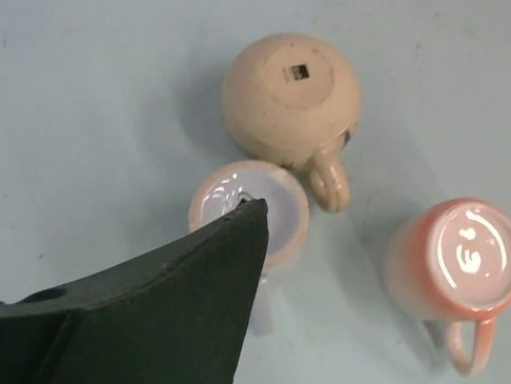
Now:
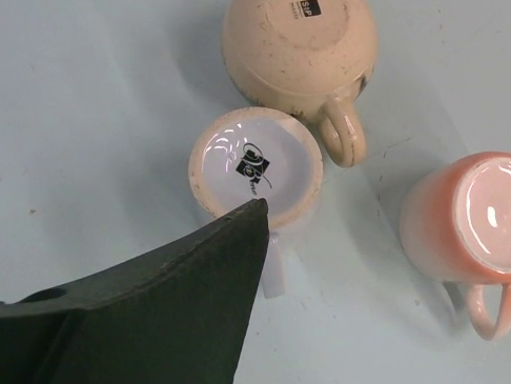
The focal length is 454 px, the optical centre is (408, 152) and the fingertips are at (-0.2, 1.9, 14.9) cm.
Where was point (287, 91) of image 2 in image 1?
[278, 145]
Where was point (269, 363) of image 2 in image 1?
out of view
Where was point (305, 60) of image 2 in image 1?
[295, 118]
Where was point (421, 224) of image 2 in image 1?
[400, 266]
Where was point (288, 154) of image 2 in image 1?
[278, 202]
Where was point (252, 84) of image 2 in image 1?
[247, 139]
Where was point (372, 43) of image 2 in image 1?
[356, 101]
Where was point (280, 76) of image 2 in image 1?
[272, 132]
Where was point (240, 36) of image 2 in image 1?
[237, 97]
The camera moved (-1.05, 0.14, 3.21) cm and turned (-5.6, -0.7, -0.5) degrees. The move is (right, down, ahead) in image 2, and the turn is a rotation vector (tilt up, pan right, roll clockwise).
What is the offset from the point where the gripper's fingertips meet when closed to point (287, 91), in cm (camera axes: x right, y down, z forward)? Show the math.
In image 1: (278, 145)
Lens distortion: small
Without the rotation = (278, 145) rotated by (5.6, 0.7, 0.5) degrees = (283, 99)
Disparity in y = 99 − 91 = 8 px, too small to triangulate
Depth by eye ≈ 27.3 cm
Right of the camera = (x − centre x) × depth / focal length = (287 − 408) × 27.3 / 454 = -7.3 cm
Down from the camera = (y − centre y) × depth / focal length = (91 − 152) × 27.3 / 454 = -3.7 cm
From the fingertips = (right, down, depth) − fingertips = (-7.3, -3.7, 27.3) − (-0.2, 1.9, 14.9) = (-7.1, -5.6, 12.4) cm
Would the fingertips close on that exact spot? no
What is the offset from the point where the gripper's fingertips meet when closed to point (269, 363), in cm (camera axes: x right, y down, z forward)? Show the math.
In image 1: out of view, so can't triangulate
Depth by eye ≈ 29.7 cm
Right of the camera = (x − centre x) × depth / focal length = (269 − 408) × 29.7 / 454 = -9.1 cm
Down from the camera = (y − centre y) × depth / focal length = (363 − 152) × 29.7 / 454 = 13.8 cm
From the fingertips = (right, down, depth) − fingertips = (-9.1, 13.8, 29.7) − (-0.2, 1.9, 14.9) = (-8.9, 11.9, 14.8) cm
Would the fingertips close on that exact spot? no
